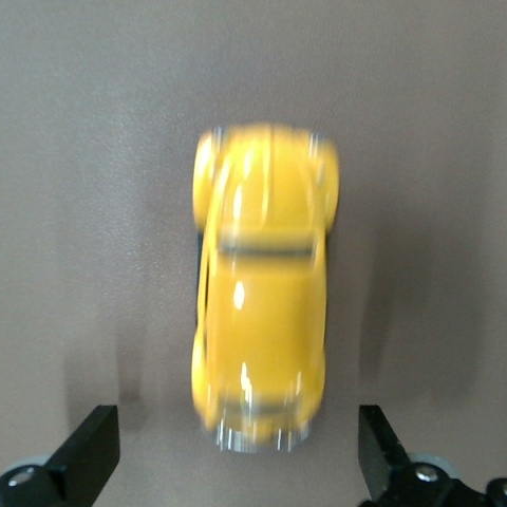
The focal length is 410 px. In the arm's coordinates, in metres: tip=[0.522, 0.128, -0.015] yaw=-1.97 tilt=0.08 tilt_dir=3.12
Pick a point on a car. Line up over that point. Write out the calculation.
Car: pixel (263, 284)
Going straight down, the gripper lands at: (239, 412)
Gap right in the picture: about 0.010 m
Gap up in the picture: about 0.061 m
Picture right, in the arm's axes = (cos(yaw), sin(yaw)) = (cos(-1.97), sin(-1.97)) = (-0.389, -0.921)
Picture up, in the arm's axes = (-sin(yaw), cos(yaw)) = (0.921, -0.389)
Move = gap right * picture right + gap up * picture up = 0.010 * (-0.389, -0.921) + 0.061 * (0.921, -0.389) = (0.052, -0.033) m
Goal = tip + move = (0.522, 0.128) + (0.052, -0.033) = (0.574, 0.095) m
Length of the move = sqrt(0.052^2 + (-0.033)^2) = 0.062 m
Lined up before the move (within 0.02 m)? 0.062 >= 0.02, so no
